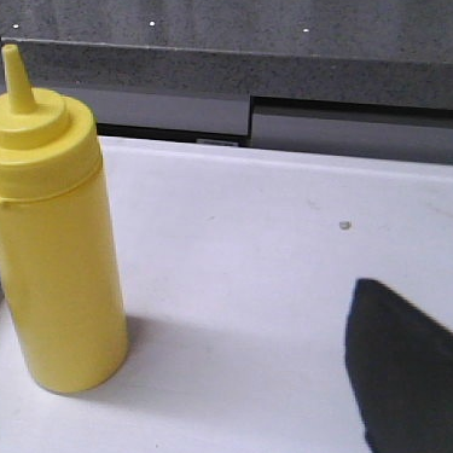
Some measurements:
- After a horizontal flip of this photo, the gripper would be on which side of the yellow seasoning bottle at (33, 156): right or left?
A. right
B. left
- B.
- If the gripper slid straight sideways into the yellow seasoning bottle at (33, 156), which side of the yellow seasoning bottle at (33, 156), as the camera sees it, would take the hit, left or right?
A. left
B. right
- B.
